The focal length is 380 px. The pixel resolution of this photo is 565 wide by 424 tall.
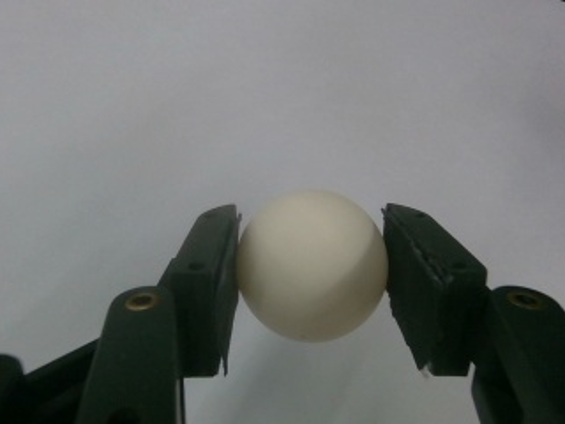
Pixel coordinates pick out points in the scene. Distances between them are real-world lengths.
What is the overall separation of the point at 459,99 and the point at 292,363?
0.21 m

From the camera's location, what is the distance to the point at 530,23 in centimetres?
33.4

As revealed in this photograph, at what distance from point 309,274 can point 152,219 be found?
12.8 centimetres

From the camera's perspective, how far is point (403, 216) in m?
0.09

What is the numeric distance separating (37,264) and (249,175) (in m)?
0.11

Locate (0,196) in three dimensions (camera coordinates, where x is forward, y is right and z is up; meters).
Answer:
(0.182, -0.137, 0.007)

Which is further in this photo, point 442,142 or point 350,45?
point 350,45

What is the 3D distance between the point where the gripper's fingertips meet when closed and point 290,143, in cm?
12.2

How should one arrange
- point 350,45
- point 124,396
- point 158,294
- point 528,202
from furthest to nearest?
1. point 350,45
2. point 528,202
3. point 158,294
4. point 124,396

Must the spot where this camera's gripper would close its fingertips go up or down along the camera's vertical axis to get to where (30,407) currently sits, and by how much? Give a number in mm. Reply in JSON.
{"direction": "down", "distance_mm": 23}

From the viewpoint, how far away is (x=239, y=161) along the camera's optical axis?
0.21 meters

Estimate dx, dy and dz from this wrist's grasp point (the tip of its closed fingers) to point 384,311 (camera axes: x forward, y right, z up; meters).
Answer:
(0.068, 0.041, -0.040)

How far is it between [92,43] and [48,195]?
11.6 centimetres

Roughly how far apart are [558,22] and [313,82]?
25.2 cm

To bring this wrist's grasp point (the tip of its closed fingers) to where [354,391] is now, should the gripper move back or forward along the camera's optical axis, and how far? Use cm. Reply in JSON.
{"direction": "forward", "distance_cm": 4.8}

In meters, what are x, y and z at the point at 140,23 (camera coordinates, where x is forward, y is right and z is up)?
(0.261, -0.098, 0.130)

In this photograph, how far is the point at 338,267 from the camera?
3.22 inches

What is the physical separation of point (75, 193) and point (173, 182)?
49mm

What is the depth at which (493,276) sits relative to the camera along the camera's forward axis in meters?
0.20

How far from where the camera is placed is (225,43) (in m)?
0.26

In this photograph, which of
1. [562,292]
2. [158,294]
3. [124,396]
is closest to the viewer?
[124,396]

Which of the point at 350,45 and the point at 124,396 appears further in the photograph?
the point at 350,45

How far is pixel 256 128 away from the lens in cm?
22.8

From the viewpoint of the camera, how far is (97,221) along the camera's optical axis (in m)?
0.18

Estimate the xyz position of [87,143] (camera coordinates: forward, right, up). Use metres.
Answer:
(0.205, -0.106, 0.037)

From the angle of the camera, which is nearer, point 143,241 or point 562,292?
point 143,241

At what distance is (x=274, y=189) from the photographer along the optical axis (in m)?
0.21
